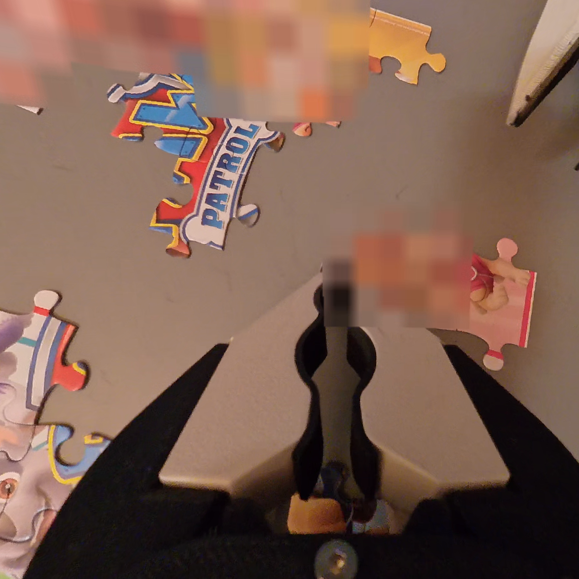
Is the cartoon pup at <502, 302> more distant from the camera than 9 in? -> no
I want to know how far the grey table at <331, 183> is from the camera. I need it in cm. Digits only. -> 17.9
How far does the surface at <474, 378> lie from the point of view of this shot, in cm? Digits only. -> 7.9
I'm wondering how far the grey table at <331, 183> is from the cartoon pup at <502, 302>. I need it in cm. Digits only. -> 9.9
